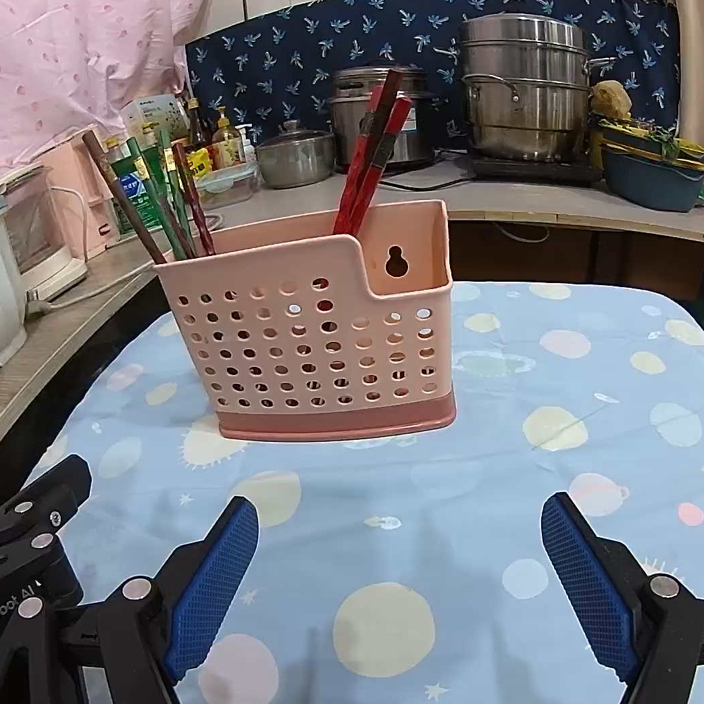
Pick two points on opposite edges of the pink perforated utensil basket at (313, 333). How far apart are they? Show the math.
Real size ≈ 15.9 cm
Edge pixels: (298, 215), (326, 439)
Size in the image = √((326 - 298)² + (439 - 215)²) = 226 px
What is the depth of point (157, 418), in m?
0.332
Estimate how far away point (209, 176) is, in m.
0.803
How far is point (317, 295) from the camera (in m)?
0.232
